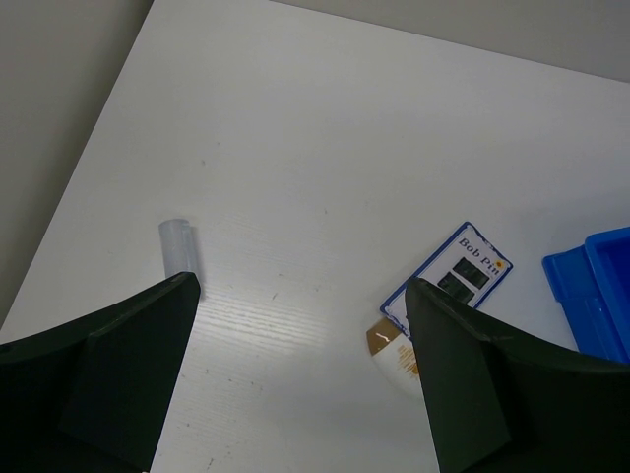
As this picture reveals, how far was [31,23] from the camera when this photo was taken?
424 millimetres

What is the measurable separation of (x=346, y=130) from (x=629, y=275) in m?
0.393

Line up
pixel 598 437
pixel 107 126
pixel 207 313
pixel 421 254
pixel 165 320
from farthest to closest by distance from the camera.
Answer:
pixel 107 126, pixel 421 254, pixel 207 313, pixel 165 320, pixel 598 437

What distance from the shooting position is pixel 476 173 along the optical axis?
50.3 centimetres

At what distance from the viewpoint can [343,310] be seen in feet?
1.468

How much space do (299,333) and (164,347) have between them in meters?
0.330

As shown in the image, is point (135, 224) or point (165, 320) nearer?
point (165, 320)

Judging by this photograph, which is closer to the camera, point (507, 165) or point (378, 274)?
point (378, 274)

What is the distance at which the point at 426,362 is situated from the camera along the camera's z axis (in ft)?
0.404

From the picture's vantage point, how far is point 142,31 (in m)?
0.548

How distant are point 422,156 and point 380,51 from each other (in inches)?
6.78

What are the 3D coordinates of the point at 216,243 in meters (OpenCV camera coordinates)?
(-0.119, 0.005, 0.464)

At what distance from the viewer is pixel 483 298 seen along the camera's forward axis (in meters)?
0.451

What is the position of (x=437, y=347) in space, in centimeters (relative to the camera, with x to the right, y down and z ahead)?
(3.6, 3.1, 11.2)

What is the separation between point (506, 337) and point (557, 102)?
0.582 m

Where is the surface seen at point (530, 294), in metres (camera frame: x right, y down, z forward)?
(0.259, 0.065, 0.463)

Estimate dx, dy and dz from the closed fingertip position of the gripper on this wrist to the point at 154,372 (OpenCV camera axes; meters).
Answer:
(-0.040, 0.022, -0.039)

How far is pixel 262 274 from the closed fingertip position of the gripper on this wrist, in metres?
0.312

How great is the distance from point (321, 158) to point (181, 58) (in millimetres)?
247

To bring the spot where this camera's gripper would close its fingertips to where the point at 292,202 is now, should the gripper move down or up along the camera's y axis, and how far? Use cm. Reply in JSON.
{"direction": "up", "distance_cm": 6.3}

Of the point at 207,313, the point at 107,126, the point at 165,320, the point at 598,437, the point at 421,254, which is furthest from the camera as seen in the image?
the point at 107,126

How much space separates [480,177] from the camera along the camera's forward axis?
50.1 centimetres

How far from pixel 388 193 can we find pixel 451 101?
169 mm

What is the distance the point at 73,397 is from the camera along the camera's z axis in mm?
74

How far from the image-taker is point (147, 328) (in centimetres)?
10.6

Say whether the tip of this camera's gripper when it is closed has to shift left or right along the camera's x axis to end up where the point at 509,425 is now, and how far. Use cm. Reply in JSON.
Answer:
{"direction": "right", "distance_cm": 4.2}

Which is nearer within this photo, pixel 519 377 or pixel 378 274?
pixel 519 377
